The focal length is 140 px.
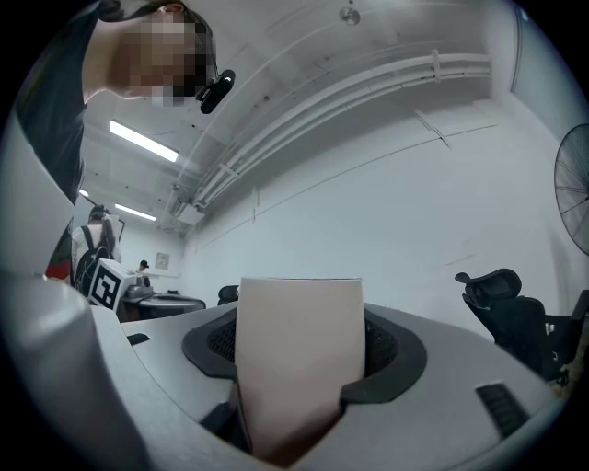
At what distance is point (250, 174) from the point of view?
93.15 inches

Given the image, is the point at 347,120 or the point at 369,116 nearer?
the point at 369,116

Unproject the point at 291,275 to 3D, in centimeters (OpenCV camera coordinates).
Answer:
(-6.2, 41.2, 136.5)

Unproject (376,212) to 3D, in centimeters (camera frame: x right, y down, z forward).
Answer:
(64.6, -17.7, 103.8)

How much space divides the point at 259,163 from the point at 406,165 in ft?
7.257

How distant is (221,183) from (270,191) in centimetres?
88.4

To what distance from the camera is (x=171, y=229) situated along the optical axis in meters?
3.754

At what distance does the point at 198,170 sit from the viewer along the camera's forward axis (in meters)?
2.433

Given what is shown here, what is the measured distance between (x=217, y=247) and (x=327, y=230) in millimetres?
2147

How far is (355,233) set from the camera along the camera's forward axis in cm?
110.6

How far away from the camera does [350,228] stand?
114.1 cm

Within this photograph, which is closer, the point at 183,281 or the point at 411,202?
the point at 411,202

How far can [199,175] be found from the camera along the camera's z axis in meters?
2.536

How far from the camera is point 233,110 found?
1.657m

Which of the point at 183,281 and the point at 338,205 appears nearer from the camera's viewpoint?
the point at 338,205

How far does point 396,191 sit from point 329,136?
1174 millimetres

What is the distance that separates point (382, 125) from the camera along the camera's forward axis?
3.904 ft

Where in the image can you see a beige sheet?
[299,368]
